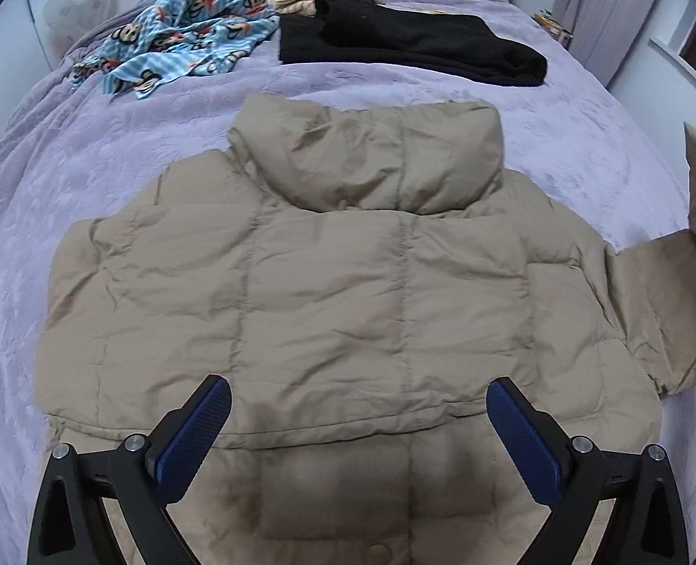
1. The beige puffer jacket @ x=333, y=298 or the black garment @ x=413, y=45, which one's closer?
The beige puffer jacket.
2. what is distance between the surface at x=543, y=397 and the beige puffer jacket @ x=333, y=298
Approximately 15.9 cm.
3. Ranking the surface at x=92, y=317 and the surface at x=160, y=203 by distance from the camera, which comes out farther?
The surface at x=160, y=203.
4. What is the depth value of the surface at x=476, y=482?
Approximately 14.7 cm.
5. In terms of distance from the camera, does the surface at x=498, y=225 exceed the surface at x=155, y=352?
Yes.
6. depth from camera for the surface at x=163, y=351
Approximately 15.8 cm.
7. From this vantage point, how far off is the surface at x=543, y=397?
Approximately 16.9 cm.
